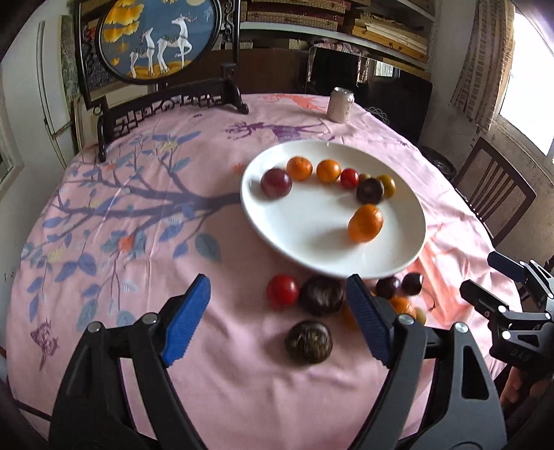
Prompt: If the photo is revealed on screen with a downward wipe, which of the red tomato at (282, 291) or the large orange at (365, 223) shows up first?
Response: the large orange

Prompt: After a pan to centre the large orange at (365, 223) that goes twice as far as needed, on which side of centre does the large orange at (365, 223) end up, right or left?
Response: left

